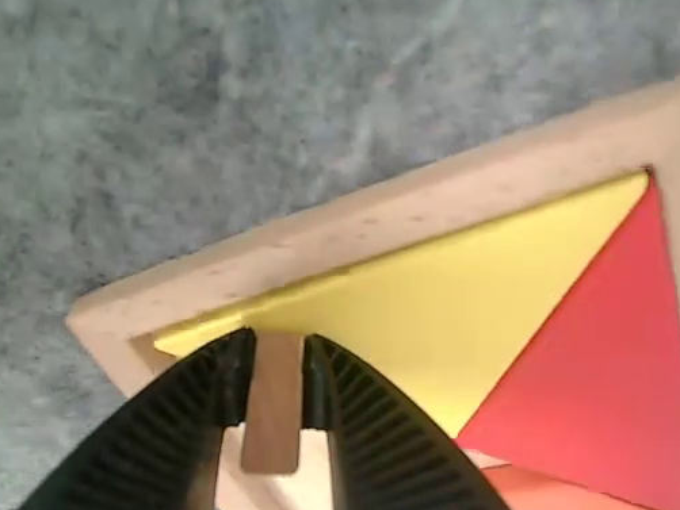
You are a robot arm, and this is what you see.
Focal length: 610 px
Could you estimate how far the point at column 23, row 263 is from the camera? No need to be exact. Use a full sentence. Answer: The distance between the lens and the point at column 23, row 263 is 5 in.
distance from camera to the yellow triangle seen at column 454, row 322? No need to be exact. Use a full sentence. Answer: In camera coordinates, the yellow triangle seen at column 454, row 322 has a depth of 5 in.
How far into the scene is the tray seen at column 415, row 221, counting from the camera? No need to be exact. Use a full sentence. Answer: In camera coordinates, the tray seen at column 415, row 221 has a depth of 4 in.
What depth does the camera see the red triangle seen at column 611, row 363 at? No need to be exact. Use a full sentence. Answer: The distance between the lens and the red triangle seen at column 611, row 363 is 5 in.
